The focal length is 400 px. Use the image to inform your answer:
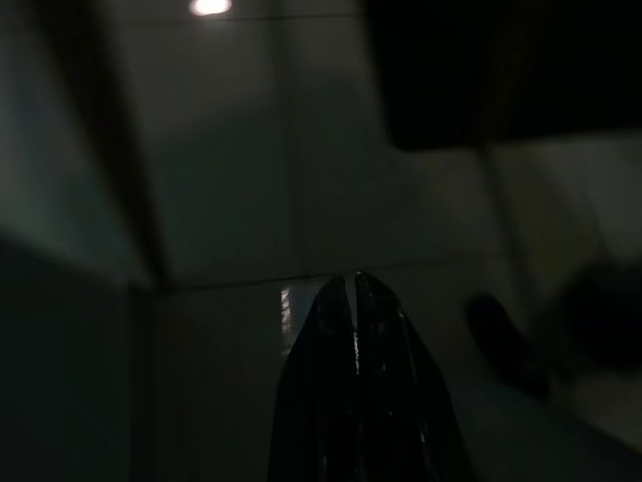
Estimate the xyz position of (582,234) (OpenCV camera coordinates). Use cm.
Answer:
(52.4, -1.0, 80.3)

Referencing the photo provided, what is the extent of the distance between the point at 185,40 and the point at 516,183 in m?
0.752

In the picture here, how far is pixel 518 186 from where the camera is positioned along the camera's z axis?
0.817 meters

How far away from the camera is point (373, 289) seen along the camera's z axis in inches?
3.77

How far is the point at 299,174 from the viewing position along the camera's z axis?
0.794 meters

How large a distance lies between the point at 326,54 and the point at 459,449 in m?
0.904

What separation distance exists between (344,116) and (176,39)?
39.1 cm

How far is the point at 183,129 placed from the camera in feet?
2.579

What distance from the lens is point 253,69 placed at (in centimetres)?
83.0

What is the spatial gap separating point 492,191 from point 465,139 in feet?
0.399

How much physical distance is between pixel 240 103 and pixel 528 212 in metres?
0.625

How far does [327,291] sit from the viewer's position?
9.5cm

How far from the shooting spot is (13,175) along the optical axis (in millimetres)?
753

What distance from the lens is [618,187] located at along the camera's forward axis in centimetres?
83.9

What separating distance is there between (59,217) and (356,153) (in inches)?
23.02

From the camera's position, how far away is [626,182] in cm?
84.5

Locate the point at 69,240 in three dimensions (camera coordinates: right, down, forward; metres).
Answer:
(-0.469, 0.002, 0.723)

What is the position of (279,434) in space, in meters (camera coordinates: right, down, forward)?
(-0.007, 0.032, 0.064)
